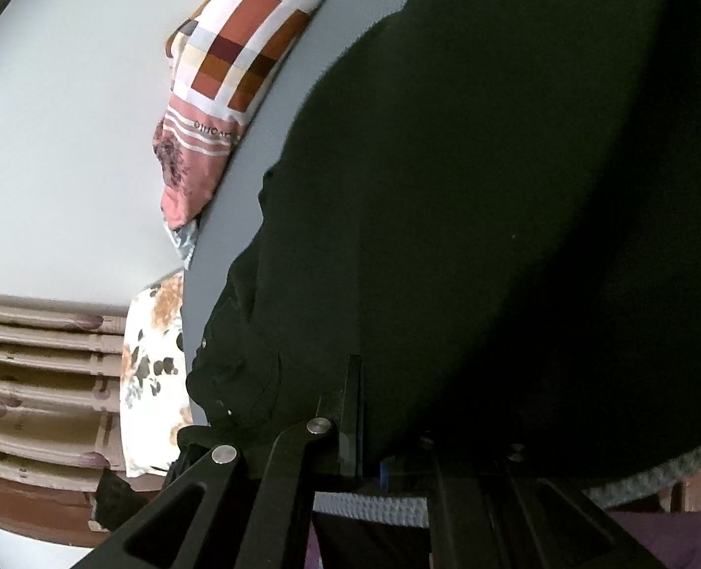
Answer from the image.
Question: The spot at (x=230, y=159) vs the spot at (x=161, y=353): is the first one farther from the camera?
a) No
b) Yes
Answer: a) No

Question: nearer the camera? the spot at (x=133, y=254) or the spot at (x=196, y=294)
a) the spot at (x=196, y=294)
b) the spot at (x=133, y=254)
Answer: a) the spot at (x=196, y=294)

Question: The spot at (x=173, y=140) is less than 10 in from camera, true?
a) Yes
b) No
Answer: b) No

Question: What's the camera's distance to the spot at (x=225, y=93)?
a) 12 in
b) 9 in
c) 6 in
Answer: a) 12 in

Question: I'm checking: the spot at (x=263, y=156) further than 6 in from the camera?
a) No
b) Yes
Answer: b) Yes

